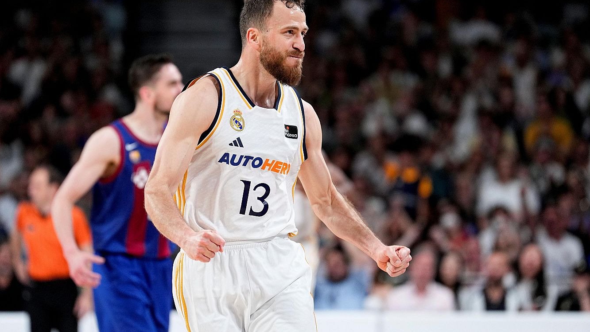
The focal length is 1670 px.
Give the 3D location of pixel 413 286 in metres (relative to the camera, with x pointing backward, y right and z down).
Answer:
(-18.91, 1.35, 1.36)

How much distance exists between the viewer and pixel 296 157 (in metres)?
8.96

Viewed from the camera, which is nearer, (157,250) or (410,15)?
(157,250)

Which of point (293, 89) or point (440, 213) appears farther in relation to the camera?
point (440, 213)

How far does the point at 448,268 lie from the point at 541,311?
116 centimetres

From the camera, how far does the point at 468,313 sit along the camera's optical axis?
686 inches

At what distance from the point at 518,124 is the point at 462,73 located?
9.62 feet

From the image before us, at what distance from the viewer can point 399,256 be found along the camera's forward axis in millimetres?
8322

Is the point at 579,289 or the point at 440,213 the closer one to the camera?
the point at 579,289

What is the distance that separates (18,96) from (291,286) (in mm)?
21534

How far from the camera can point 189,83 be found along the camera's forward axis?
344 inches

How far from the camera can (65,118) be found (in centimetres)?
2921

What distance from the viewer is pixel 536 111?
2786 centimetres

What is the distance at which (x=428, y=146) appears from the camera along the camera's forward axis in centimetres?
2674

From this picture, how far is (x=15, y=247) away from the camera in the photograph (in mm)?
17554

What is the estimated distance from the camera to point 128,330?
11495mm

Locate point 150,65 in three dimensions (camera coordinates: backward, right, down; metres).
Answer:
(-12.56, -1.09, -0.76)

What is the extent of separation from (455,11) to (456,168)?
7080 mm

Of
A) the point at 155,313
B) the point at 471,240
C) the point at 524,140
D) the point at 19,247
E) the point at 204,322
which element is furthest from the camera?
the point at 524,140

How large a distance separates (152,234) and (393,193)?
12952mm

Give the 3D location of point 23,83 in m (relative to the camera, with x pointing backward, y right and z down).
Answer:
(-30.47, -4.97, -1.52)

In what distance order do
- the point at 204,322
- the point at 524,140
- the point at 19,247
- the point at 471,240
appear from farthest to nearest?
the point at 524,140, the point at 471,240, the point at 19,247, the point at 204,322

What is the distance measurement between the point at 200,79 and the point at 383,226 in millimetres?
14913
